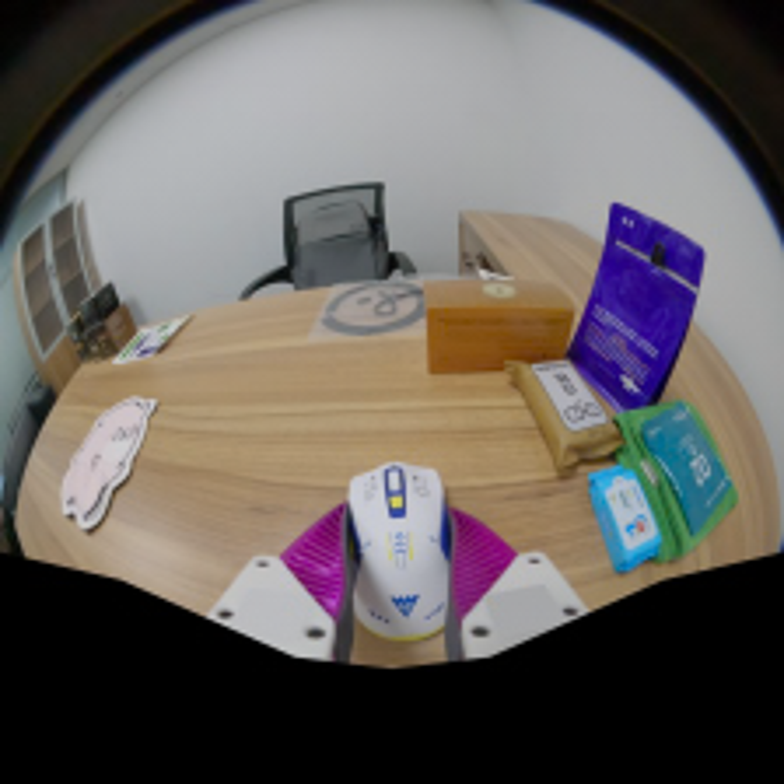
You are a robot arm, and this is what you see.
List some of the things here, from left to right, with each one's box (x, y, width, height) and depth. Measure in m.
black office chair: [242, 182, 174, 119], 0.975 m
gray smiley face mat: [312, 280, 112, 60], 0.433 m
wooden box: [424, 280, 150, 94], 0.274 m
brown paper package: [504, 360, 119, 116], 0.197 m
blue wipes packet: [588, 466, 74, 108], 0.138 m

